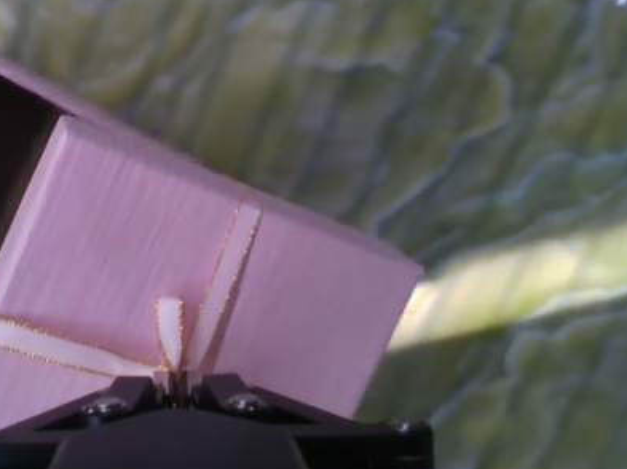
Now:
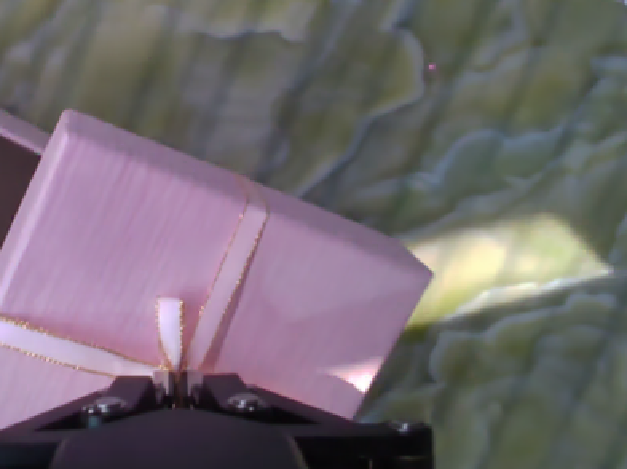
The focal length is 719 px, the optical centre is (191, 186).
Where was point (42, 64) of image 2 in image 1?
[180, 94]
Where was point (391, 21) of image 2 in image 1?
[484, 56]
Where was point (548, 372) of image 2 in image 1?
[612, 367]
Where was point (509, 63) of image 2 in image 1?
[587, 93]
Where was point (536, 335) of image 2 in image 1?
[604, 334]
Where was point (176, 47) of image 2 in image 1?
[294, 79]
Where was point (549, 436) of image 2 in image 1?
[612, 423]
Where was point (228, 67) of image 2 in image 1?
[339, 97]
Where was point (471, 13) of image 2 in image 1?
[555, 50]
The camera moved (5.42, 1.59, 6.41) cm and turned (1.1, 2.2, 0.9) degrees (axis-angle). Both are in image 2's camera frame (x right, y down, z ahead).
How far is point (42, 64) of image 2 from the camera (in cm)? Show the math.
Match in image 1: (180, 94)
Lens distortion: small
Without the rotation = (180, 94) rotated by (-1.1, -2.2, -0.9) degrees = (151, 108)
Shift in x = 151 - 42 = 109 px
Pixels from centre = 151 - 191 = -40 px
Depth = (focal length * move right - pixels from centre * move ahead) / shift = (719 * 5.42 - (-40) * 6.41) / 109 = (3896.98 - (-256.4)) / 109 = 4153.38 / 109 = 38.1 cm
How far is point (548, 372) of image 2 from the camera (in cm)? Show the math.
Match in image 1: (612, 367)
Lens distortion: small
Without the rotation = (612, 367) rotated by (-1.1, -2.2, -0.9) degrees = (580, 371)
Shift in x = 580 - 548 = 32 px
Pixels from centre = 580 - 191 = 389 px
Depth = (focal length * move right - pixels from centre * move ahead) / shift = (719 * 5.42 - 389 * 6.41) / 32 = (3896.98 - 2493.49) / 32 = 1403.49 / 32 = 43.9 cm
